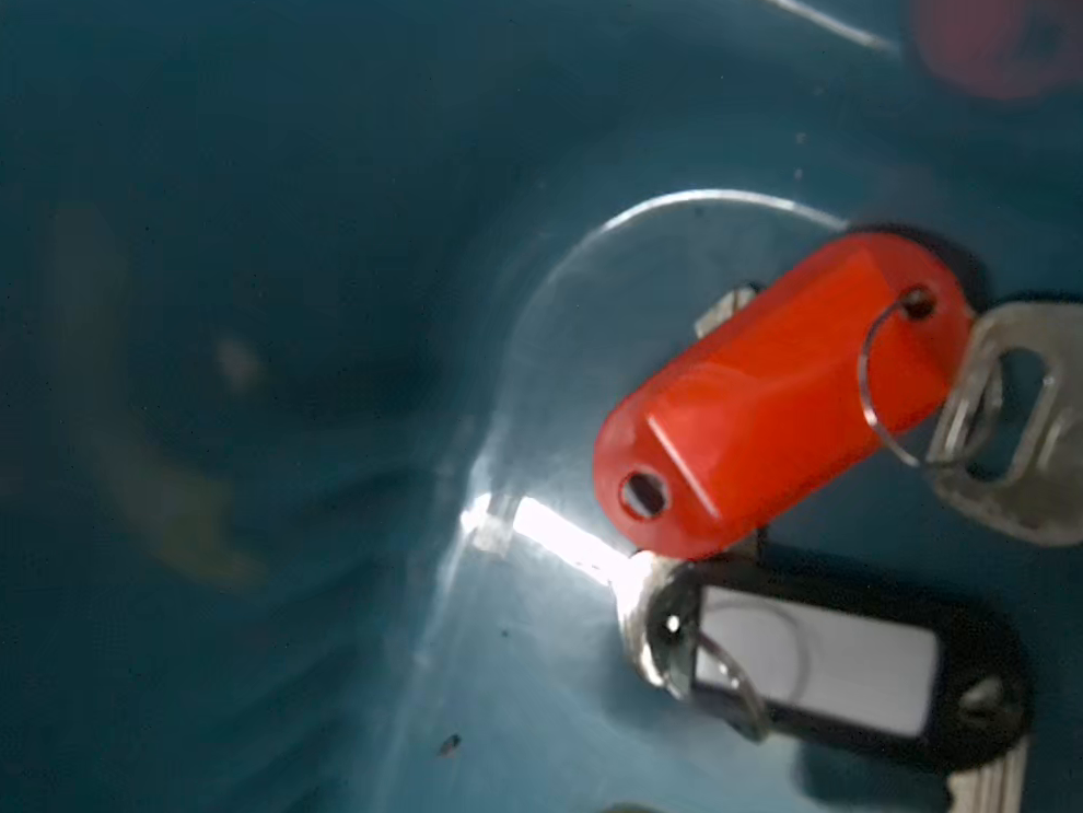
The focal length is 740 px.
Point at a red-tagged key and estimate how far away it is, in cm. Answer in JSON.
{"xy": [744, 428], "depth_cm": 8.4}
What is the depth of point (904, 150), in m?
0.076
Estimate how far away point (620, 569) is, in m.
0.103
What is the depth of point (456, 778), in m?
0.125
